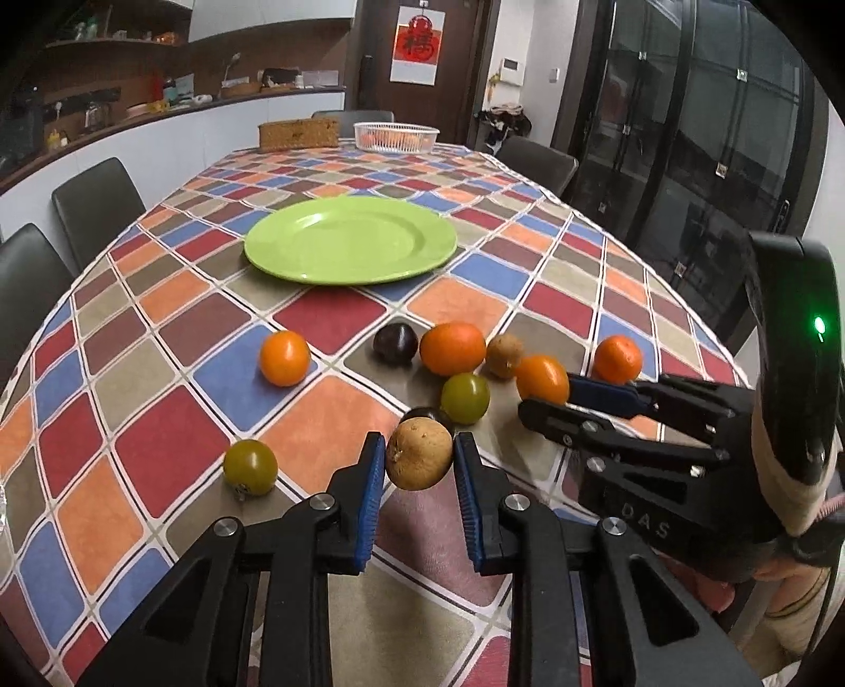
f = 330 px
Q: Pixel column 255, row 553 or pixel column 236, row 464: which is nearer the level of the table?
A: pixel column 236, row 464
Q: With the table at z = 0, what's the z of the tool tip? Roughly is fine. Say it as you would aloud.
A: three centimetres
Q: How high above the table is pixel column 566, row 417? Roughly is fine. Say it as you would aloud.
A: four centimetres
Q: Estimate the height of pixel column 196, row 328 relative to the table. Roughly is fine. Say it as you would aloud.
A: zero centimetres
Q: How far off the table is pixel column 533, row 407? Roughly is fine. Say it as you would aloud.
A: three centimetres
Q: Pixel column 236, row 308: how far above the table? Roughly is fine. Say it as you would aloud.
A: zero centimetres
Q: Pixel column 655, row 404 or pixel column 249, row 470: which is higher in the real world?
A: pixel column 655, row 404
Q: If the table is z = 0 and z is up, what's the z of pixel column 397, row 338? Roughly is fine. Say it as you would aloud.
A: two centimetres
